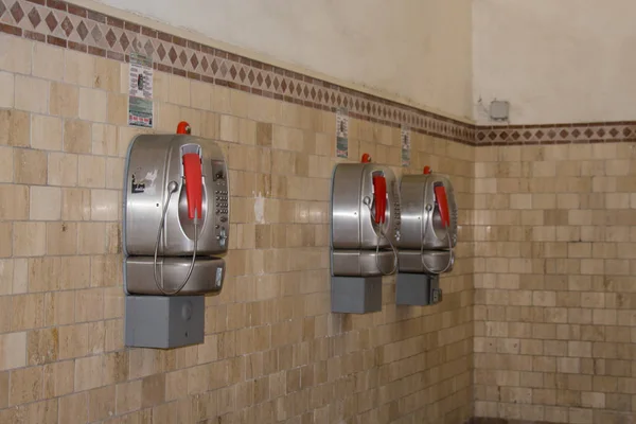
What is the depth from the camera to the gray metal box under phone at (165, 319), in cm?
453.9
